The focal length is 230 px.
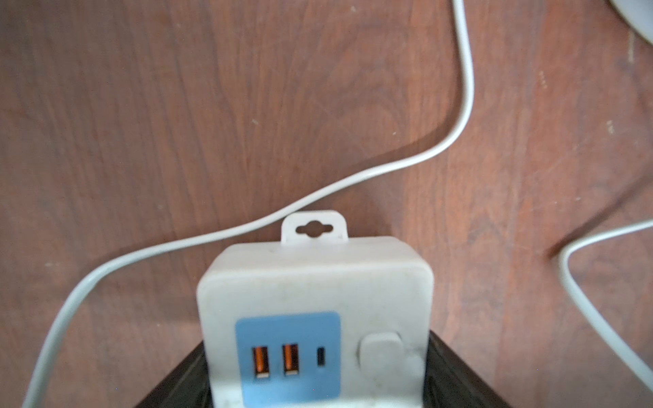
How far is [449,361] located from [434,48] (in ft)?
0.35

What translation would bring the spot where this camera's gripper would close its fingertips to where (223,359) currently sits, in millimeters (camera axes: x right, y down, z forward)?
(-30, -8, -28)

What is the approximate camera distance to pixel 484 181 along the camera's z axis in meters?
0.10

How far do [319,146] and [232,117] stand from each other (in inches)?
1.36

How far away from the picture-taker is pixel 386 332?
0.07m

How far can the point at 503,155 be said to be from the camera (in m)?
0.10

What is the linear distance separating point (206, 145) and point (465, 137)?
10.6 centimetres

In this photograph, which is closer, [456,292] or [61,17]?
[61,17]

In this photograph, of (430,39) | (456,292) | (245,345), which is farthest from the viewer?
(456,292)

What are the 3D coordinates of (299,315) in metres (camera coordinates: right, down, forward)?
(-0.007, 0.030, 0.068)

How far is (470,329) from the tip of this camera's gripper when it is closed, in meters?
0.08

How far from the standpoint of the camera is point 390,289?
0.229ft

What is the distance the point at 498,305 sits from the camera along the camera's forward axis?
11.8cm

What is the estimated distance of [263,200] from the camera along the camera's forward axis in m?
0.09

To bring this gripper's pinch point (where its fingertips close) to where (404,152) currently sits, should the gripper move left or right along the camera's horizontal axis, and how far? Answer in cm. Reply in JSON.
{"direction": "right", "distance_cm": 3.4}

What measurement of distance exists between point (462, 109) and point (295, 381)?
11.3cm

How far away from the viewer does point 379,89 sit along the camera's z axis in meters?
0.09

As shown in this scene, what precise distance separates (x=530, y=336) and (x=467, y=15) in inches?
5.96

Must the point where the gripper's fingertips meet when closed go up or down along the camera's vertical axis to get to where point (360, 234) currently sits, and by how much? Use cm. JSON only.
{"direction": "up", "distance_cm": 3.9}

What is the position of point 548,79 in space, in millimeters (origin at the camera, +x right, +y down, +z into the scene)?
(95, -50, 96)

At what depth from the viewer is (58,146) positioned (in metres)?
0.08

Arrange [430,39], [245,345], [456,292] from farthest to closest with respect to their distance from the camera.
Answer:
[456,292] → [430,39] → [245,345]

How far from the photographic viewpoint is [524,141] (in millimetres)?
101

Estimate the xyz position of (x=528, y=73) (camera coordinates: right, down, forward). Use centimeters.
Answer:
(8.5, -5.2, 9.5)

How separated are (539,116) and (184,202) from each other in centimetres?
15.4

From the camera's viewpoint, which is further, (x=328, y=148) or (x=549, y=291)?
(x=549, y=291)
